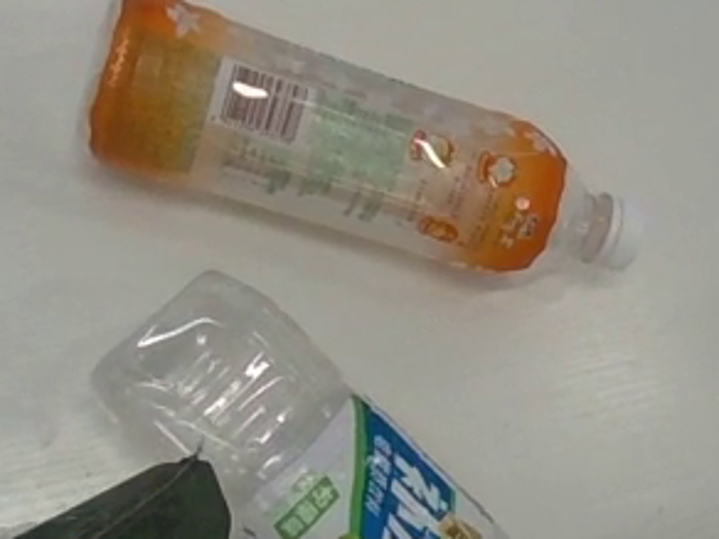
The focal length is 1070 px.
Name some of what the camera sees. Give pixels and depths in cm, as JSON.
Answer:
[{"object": "orange bottle", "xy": [338, 158], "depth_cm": 40.0}]

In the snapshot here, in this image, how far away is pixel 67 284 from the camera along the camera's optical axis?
42.2 cm

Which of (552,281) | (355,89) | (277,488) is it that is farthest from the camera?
(552,281)

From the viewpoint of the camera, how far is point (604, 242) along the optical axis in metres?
0.433

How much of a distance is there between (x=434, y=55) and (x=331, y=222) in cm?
11.4

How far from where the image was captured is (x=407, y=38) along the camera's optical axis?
488mm

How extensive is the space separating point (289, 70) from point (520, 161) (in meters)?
0.091

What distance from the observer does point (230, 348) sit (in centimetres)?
36.1

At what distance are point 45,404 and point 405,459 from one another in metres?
0.135

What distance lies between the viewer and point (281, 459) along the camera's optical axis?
0.356 m

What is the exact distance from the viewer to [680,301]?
19.14 inches

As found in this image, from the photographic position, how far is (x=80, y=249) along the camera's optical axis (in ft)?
1.400

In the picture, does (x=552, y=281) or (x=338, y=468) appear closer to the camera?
(x=338, y=468)

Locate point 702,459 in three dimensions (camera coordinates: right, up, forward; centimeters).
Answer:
(15.7, -8.6, 46.6)

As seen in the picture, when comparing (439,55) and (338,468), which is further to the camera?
(439,55)

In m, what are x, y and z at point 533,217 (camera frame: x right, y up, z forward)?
(0.068, 0.020, 0.411)

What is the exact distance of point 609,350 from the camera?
18.49 inches

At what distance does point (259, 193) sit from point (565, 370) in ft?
0.508
